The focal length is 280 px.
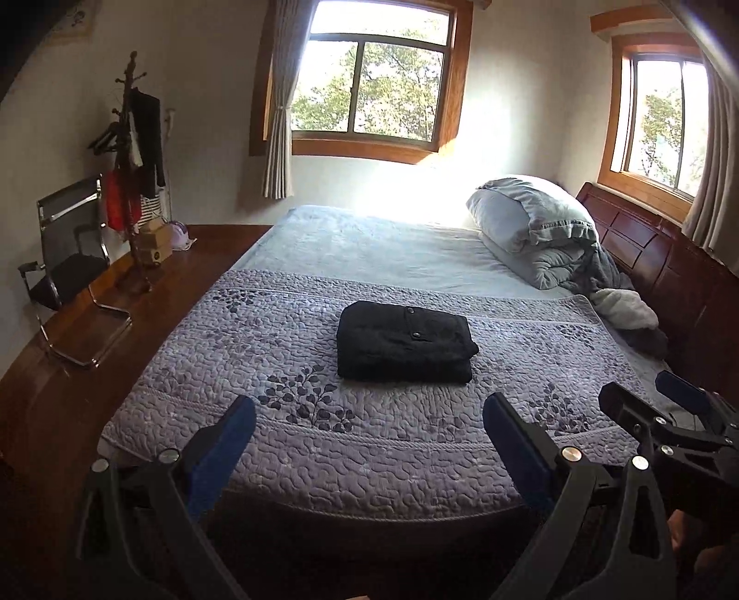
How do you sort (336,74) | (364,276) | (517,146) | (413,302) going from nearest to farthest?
(413,302) → (364,276) → (336,74) → (517,146)

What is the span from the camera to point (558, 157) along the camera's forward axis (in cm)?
187.9

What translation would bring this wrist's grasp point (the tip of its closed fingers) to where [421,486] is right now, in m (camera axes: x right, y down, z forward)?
(0.091, 0.264, 0.289)

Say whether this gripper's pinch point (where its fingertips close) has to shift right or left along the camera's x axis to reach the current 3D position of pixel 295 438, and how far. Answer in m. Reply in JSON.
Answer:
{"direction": "left", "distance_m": 0.134}

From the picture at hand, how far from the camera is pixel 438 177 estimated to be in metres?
2.079

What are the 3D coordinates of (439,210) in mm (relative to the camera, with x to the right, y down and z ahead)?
(594, -860, 2213)

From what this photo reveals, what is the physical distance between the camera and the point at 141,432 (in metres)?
0.390

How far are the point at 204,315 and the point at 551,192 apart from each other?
1560 mm

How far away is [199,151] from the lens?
1.912 m

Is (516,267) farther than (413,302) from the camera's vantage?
Yes

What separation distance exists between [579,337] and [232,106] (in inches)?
111.41

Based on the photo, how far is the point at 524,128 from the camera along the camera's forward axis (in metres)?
1.787

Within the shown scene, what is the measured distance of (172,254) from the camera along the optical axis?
2141 mm

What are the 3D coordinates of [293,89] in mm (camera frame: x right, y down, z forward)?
(-574, -1694, 1593)

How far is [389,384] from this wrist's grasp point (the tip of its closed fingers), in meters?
0.494

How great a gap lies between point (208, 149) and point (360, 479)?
2.704 m

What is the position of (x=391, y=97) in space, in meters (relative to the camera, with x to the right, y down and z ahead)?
(0.188, -1.763, 1.817)

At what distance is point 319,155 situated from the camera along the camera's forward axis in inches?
79.21

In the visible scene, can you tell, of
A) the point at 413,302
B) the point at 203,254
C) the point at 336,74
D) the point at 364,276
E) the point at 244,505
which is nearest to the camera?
the point at 244,505

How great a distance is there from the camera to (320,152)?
1.998 meters

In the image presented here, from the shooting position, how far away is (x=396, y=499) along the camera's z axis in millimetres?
399

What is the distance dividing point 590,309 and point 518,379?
0.667m

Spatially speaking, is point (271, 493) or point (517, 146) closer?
point (271, 493)

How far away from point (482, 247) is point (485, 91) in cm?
148.5

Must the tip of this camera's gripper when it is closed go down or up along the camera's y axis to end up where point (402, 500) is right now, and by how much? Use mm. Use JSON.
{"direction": "down", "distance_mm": 278}

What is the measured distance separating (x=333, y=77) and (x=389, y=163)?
92.0 cm

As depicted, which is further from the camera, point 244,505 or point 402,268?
point 402,268
